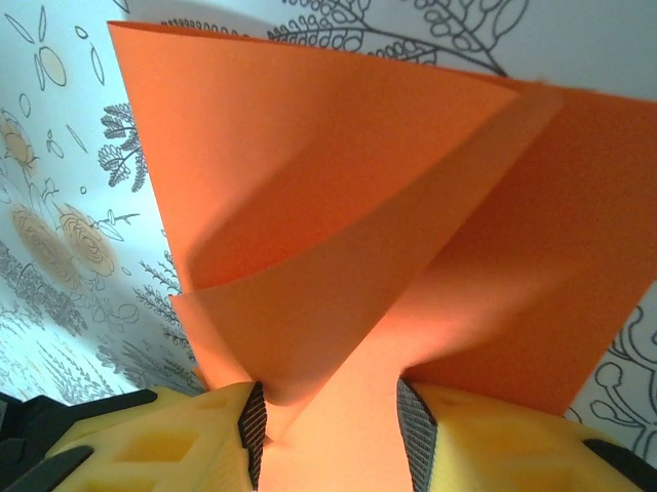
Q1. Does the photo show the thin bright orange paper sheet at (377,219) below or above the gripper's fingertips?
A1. above

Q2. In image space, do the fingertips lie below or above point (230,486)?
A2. above

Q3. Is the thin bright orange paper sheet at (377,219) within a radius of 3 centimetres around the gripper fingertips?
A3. nope

